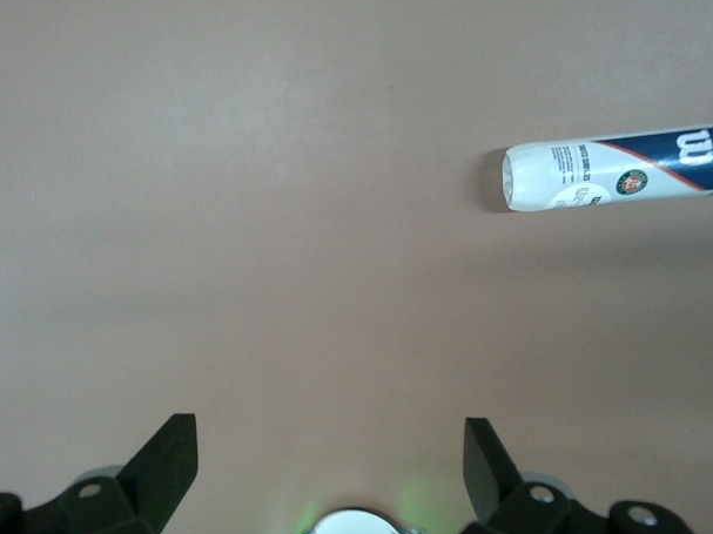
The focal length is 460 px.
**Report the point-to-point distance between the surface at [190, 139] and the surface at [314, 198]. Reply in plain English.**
Best guess: 6.8 inches.

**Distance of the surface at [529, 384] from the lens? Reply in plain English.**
Around 24.1 inches.

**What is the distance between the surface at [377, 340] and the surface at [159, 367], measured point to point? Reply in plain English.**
Roughly 13.0 inches.

